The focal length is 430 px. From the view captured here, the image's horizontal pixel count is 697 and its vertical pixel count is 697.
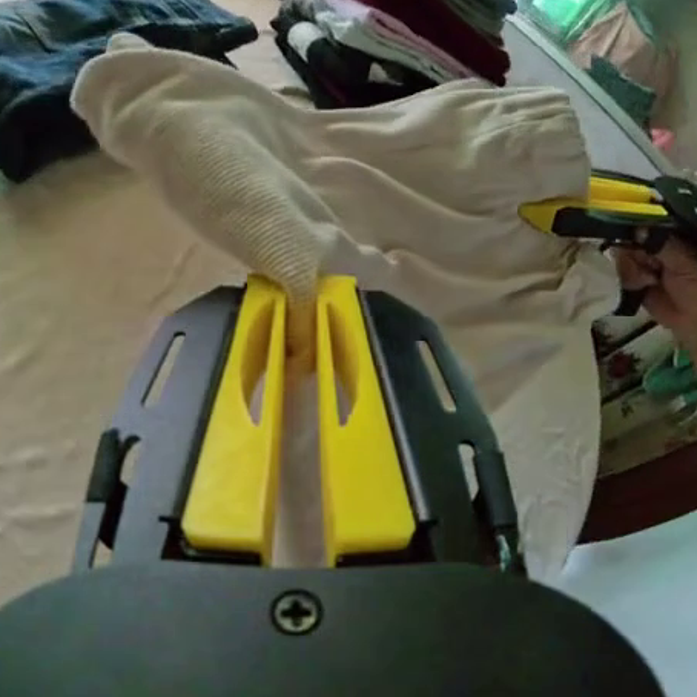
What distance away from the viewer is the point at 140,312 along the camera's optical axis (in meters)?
0.346

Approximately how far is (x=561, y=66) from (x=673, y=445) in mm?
1162

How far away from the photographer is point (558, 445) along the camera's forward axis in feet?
1.709

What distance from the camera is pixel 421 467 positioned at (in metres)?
0.078

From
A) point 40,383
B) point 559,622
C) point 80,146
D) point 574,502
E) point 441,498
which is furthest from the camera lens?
point 574,502

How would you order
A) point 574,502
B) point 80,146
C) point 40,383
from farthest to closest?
1. point 574,502
2. point 80,146
3. point 40,383

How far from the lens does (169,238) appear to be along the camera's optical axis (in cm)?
39.1

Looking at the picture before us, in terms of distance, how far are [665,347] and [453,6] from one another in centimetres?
96.4

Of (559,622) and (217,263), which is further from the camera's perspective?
(217,263)

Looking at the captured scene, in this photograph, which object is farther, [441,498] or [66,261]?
[66,261]

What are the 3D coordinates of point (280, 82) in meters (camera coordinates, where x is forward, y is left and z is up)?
(0.604, 0.104, 0.426)

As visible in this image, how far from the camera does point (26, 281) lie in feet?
0.985

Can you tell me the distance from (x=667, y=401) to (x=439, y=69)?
1011mm

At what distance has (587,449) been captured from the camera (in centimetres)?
55.4

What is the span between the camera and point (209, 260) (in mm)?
404

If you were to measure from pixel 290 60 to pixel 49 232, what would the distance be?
0.540m

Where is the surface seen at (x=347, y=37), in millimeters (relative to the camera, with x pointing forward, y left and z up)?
(482, -8, 411)

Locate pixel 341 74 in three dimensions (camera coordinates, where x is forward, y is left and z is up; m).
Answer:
(0.529, 0.003, 0.382)

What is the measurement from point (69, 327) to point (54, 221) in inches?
4.47

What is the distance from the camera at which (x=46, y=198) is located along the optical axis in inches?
13.20

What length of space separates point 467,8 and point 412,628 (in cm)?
75.2

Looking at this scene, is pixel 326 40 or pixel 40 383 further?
pixel 326 40

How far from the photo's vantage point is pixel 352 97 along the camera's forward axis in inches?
21.97
